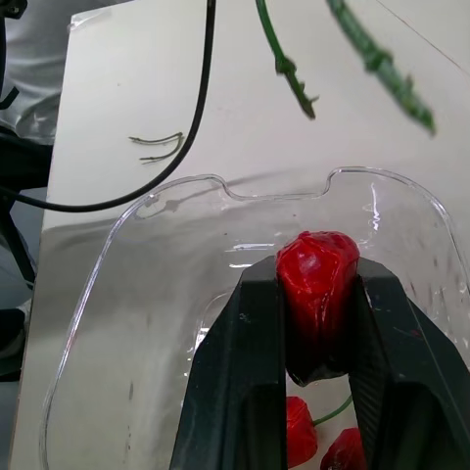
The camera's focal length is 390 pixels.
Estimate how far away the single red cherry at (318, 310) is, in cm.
8.0
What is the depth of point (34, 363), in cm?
23.0
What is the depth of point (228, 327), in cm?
6.5
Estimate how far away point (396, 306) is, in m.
0.068
